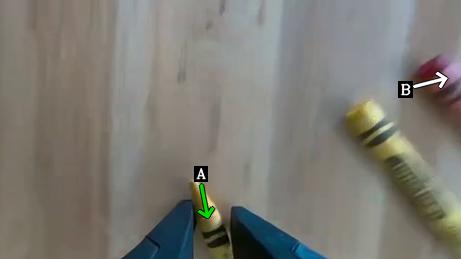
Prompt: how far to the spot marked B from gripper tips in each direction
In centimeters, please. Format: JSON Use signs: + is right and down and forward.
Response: {"right_cm": 7.4, "down_cm": -4.8, "forward_cm": 0.6}

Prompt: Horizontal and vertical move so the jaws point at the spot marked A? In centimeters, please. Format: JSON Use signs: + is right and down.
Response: {"right_cm": -0.4, "down_cm": -0.4}

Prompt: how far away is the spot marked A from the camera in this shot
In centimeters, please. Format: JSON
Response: {"estimate_cm": 10.3}

